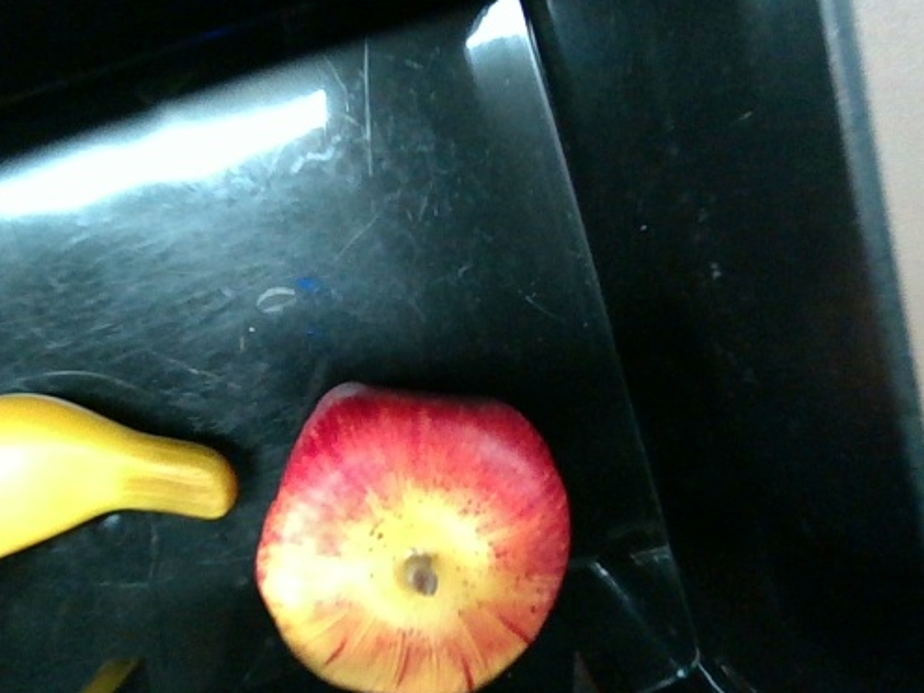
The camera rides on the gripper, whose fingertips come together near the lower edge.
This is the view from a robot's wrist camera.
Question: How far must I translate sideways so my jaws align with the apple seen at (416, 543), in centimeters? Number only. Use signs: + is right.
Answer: 1.1

